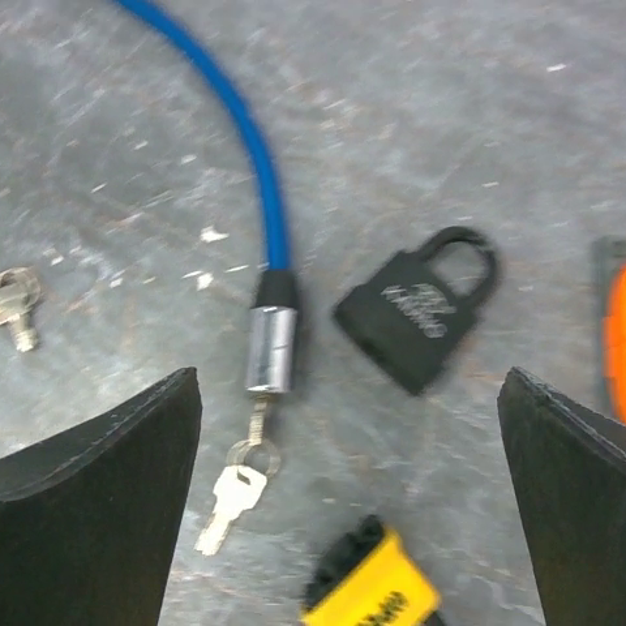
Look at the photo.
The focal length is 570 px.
Does the black padlock at (406, 318) appear on the left or right relative to the tool tip?
Answer: right
How far does the key at (241, 483) lie from the point of view of this shot (cm)? Just the number.
Answer: 25.4
Forward distance along the approach axis, fingertips to the black padlock at (406, 318) (cm)? Just the number.
Answer: 8.0
